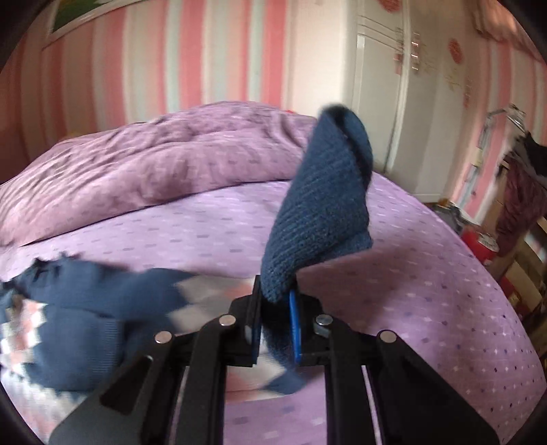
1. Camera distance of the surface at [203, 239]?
About 36.2 cm.
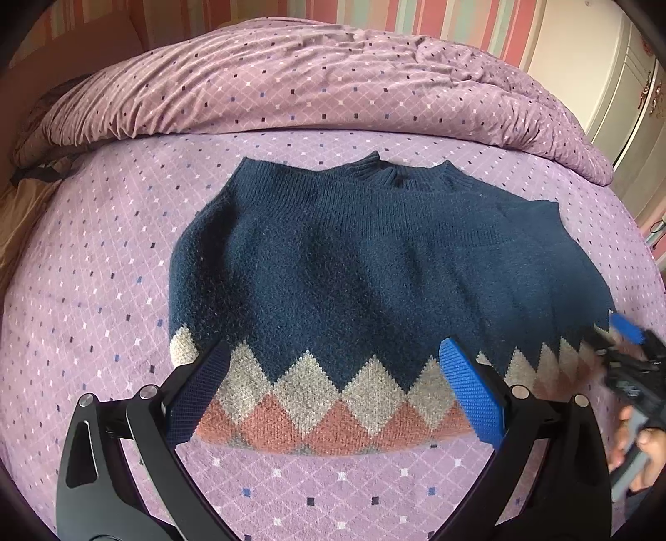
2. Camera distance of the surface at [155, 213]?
About 29.0 cm.
